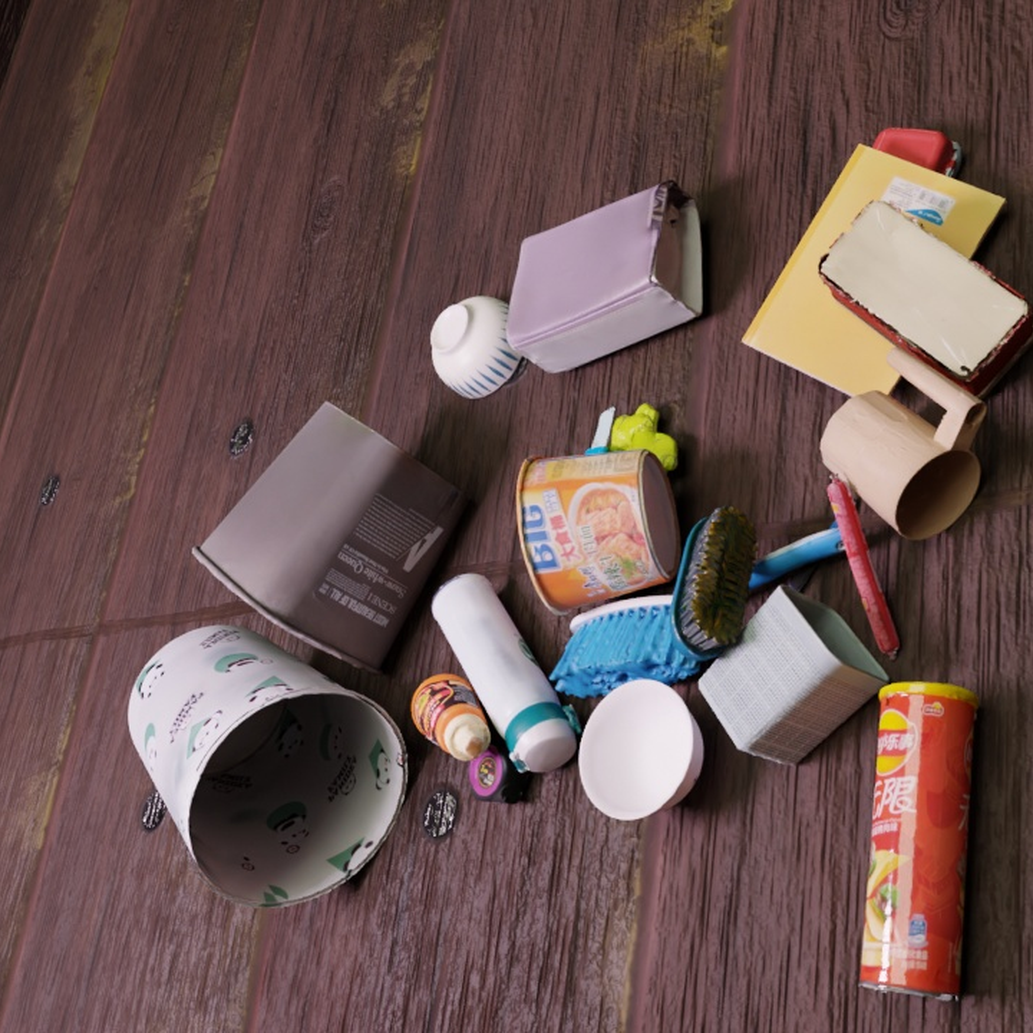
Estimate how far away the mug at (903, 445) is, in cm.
104.7
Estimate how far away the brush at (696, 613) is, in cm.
114.1
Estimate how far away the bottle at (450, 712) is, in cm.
125.2
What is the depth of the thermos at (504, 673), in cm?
126.6
